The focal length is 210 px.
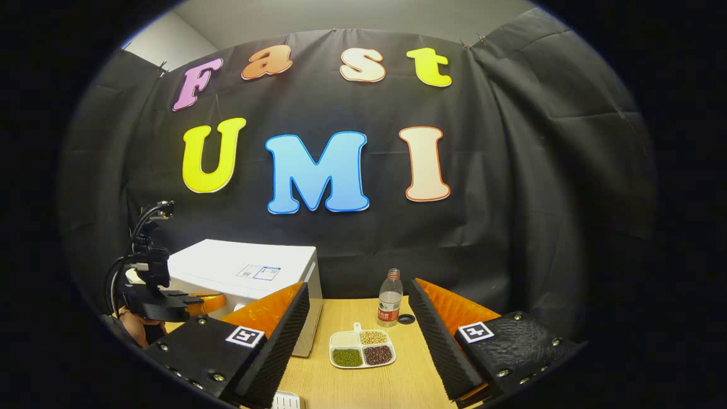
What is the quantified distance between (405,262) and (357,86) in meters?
0.727

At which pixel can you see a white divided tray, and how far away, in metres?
(362,349), 0.366 metres

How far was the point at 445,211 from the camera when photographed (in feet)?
2.164

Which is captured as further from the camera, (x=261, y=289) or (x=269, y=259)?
(x=269, y=259)

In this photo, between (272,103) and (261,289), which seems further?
(272,103)

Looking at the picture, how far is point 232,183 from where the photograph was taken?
583mm

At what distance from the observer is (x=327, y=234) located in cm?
63.2

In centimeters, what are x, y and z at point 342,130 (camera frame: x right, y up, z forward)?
(-6.7, 27.6, 61.9)

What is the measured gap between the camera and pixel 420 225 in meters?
0.656

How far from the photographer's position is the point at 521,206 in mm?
546

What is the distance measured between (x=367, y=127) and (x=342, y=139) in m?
0.099

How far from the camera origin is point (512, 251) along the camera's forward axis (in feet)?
1.925

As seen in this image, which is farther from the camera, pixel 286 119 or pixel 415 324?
pixel 286 119

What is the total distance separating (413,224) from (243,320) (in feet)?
2.036

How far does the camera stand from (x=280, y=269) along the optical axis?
0.404 meters

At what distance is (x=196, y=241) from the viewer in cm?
57.0

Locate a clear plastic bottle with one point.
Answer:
[389,297]

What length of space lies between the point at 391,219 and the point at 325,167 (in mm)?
284

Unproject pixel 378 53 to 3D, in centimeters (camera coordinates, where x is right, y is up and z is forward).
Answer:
(7.3, 71.3, 61.0)
